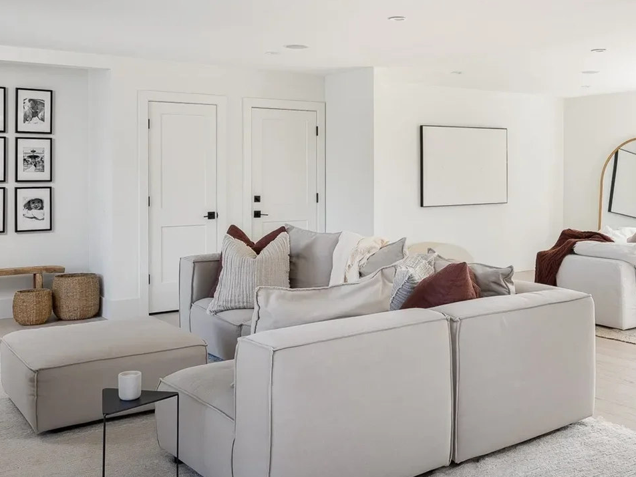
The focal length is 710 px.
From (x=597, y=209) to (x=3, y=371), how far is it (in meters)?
7.21

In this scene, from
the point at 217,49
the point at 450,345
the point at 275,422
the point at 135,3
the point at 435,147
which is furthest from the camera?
the point at 435,147

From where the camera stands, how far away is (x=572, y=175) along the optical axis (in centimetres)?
921

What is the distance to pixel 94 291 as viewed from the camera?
655cm

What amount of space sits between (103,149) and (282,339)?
459 centimetres

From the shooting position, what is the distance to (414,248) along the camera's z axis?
24.3 feet

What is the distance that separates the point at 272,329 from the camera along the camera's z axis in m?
2.73

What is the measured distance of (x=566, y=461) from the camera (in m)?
3.06

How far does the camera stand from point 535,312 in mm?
3180

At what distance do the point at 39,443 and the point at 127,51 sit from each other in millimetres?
3702

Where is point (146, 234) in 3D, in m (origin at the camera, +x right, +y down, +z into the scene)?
(-1.56, -0.03, 6.62)

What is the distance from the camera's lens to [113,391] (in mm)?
2744

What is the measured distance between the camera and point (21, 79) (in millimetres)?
6550

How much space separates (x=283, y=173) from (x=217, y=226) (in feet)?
2.93

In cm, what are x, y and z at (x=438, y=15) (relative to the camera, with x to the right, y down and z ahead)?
(78, -144, 456)

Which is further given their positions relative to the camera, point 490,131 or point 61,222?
point 490,131

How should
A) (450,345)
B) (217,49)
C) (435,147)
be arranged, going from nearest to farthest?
(450,345) < (217,49) < (435,147)

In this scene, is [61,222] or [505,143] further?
[505,143]

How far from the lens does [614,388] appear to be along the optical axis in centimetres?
417

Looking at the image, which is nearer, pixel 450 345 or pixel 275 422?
pixel 275 422

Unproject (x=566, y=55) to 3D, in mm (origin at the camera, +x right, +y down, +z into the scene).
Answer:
(2135, -1568, 5994)

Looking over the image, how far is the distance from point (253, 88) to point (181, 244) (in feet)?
5.59

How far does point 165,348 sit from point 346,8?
7.57 ft
